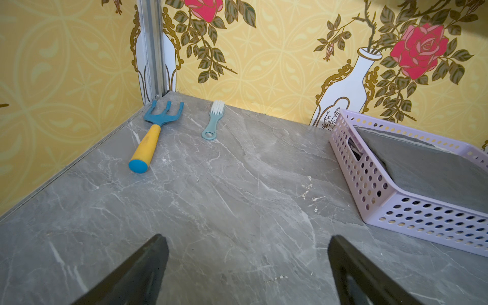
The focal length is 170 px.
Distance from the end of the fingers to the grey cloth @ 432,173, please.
40.0 centimetres
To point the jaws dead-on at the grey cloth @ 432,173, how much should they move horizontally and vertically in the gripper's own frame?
34.0 centimetres right and 8.9 centimetres down
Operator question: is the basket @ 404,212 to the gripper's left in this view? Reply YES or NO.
NO
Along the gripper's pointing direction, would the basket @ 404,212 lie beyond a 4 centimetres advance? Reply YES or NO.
YES
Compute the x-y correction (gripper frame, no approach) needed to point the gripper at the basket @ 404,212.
22.3 centimetres right and 9.6 centimetres down
